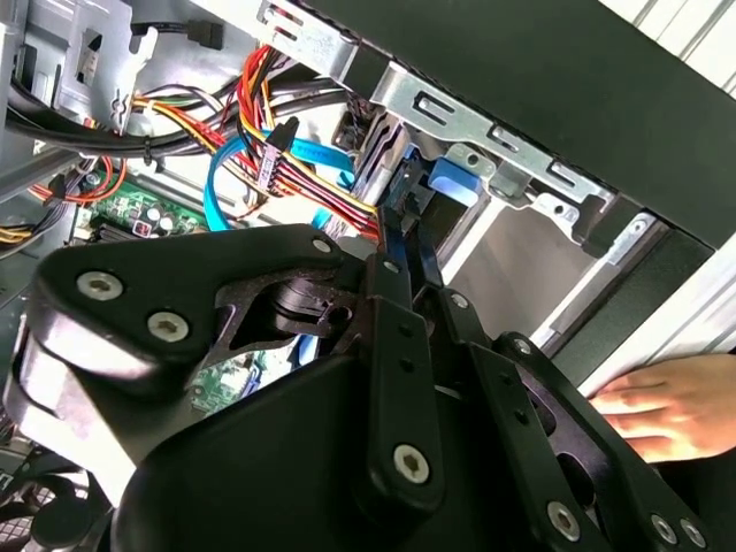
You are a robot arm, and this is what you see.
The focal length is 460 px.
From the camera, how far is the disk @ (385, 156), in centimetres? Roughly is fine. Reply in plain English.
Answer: Looks like 18 cm.
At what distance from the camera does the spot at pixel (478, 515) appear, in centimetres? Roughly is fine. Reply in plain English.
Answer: Maybe 7 cm.
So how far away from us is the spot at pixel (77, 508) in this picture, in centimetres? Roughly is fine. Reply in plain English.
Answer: Depth: 33 cm.
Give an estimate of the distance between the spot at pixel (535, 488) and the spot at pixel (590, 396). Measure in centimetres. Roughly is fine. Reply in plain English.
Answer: I'd say 39 cm.
